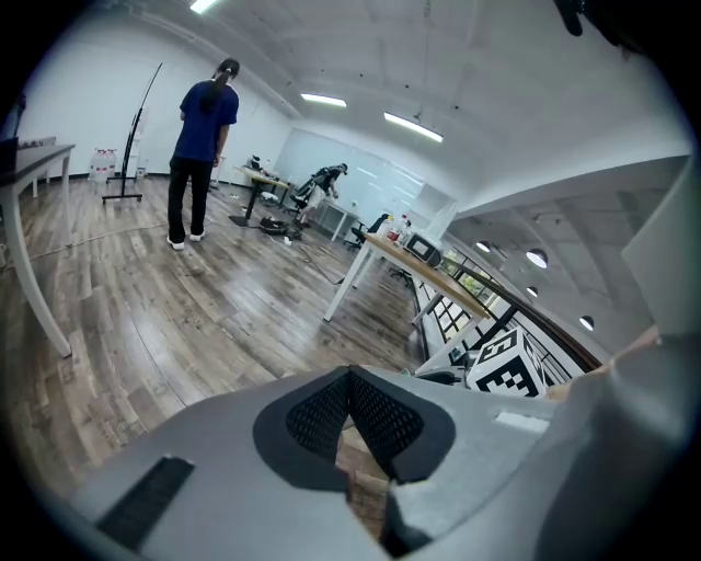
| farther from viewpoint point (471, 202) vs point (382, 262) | point (382, 262) |
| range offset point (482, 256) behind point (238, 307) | 451 cm |
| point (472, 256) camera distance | 569 cm |
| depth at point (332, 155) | 396 cm |
